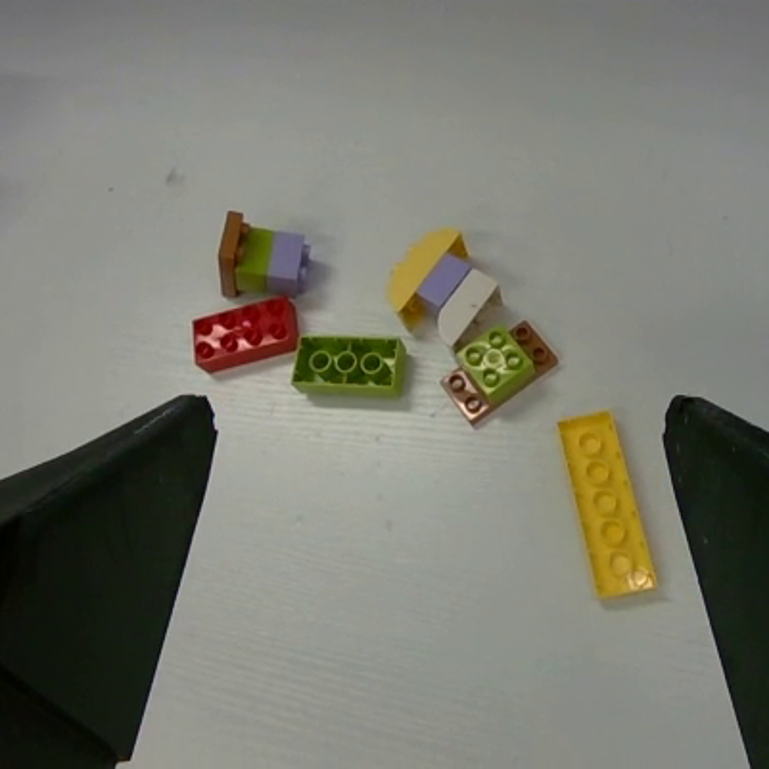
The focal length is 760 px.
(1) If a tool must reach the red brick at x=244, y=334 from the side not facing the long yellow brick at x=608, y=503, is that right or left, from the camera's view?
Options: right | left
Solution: left
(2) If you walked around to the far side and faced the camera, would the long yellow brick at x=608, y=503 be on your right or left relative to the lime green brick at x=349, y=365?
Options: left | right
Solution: left
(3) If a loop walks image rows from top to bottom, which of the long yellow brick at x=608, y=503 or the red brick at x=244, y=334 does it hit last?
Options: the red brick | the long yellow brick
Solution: the long yellow brick
